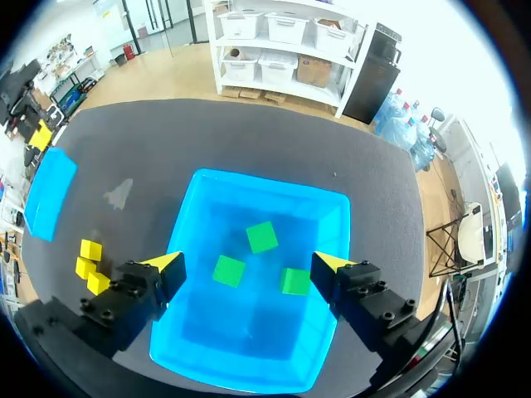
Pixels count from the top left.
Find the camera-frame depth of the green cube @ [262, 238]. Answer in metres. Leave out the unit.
0.186
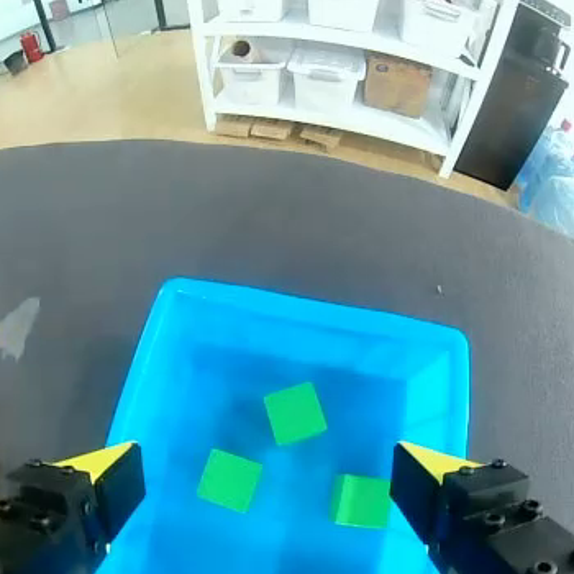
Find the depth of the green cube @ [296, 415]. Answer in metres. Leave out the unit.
0.186
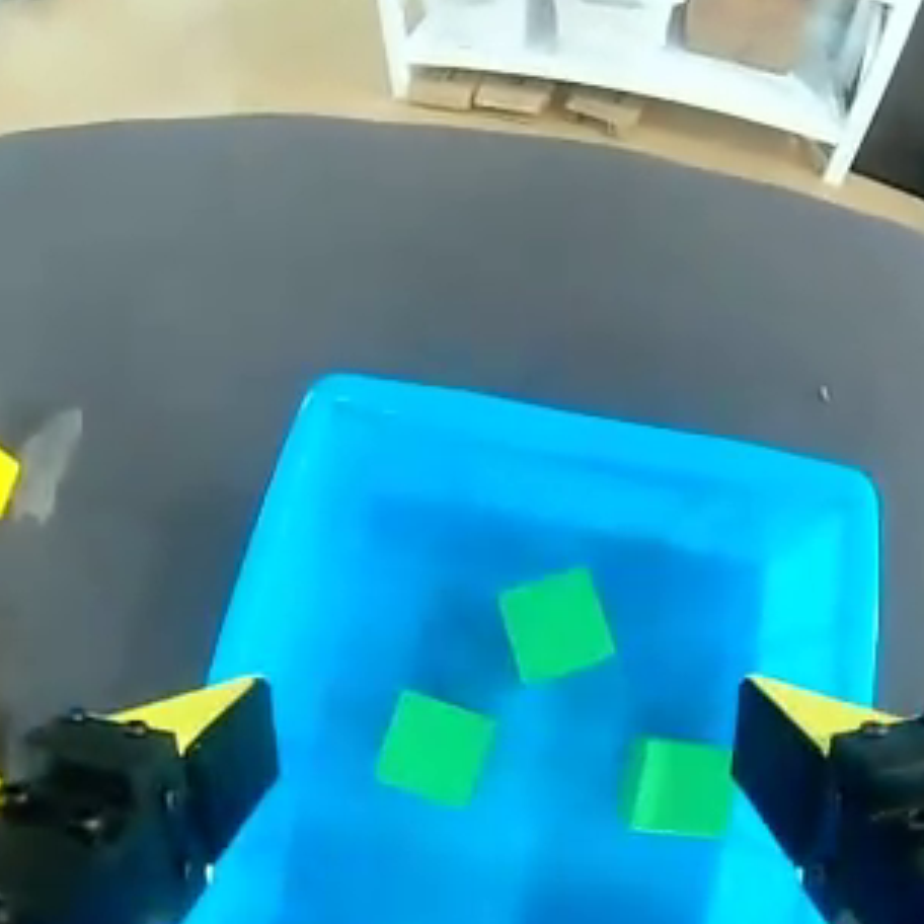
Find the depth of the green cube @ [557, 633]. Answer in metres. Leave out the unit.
0.186
